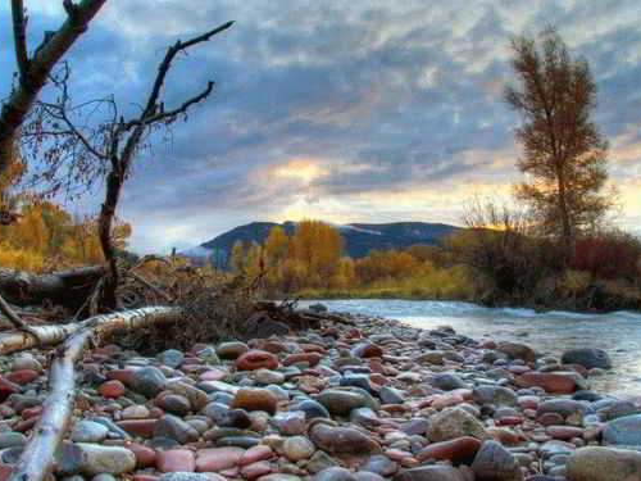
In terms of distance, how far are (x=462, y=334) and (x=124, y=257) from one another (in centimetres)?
504

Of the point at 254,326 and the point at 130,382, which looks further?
the point at 254,326

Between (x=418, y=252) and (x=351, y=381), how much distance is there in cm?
3250

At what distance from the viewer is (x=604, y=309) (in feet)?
42.6

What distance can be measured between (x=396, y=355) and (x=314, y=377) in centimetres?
170

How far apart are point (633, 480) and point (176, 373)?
2606 mm

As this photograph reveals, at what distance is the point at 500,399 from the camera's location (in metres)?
3.47

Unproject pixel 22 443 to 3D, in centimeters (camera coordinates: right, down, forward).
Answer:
(-120, 82, 228)

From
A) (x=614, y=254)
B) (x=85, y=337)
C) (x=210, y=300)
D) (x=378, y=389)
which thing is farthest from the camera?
(x=614, y=254)

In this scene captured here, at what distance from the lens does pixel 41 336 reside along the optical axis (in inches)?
111

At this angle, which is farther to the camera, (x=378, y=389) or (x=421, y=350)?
(x=421, y=350)

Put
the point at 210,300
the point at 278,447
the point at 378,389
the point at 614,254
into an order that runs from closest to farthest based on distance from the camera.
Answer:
the point at 278,447 → the point at 378,389 → the point at 210,300 → the point at 614,254

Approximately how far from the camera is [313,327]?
6.85 m

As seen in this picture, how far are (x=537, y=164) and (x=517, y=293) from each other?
735 cm

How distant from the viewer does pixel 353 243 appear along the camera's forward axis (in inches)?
2465

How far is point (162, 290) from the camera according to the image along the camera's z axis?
18.0 ft

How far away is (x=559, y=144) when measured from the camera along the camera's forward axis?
20110 mm

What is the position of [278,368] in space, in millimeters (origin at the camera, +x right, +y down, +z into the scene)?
(-294, 903, 4028)

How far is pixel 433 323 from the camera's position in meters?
10.3

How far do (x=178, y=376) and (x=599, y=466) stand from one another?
2425mm

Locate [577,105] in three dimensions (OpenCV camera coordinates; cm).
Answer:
(894, -468, 2022)

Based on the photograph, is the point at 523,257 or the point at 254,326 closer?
the point at 254,326

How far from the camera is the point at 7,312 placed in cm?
224
